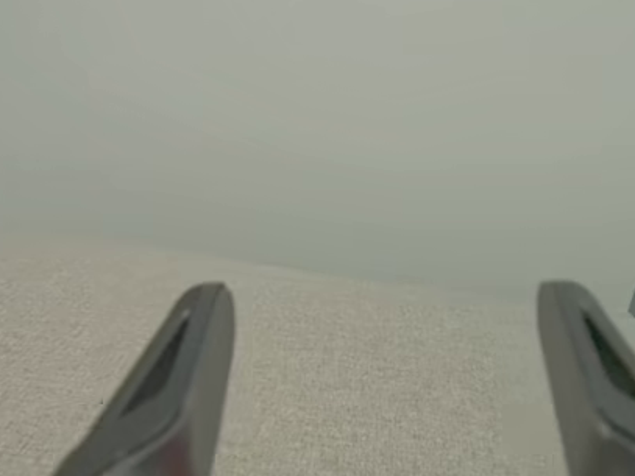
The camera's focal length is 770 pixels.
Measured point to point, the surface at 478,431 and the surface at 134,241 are 21.2 inches apart.
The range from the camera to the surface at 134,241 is 31.8 inches.
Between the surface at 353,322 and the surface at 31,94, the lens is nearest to the surface at 353,322.
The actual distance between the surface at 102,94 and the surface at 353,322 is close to 16.8 inches.
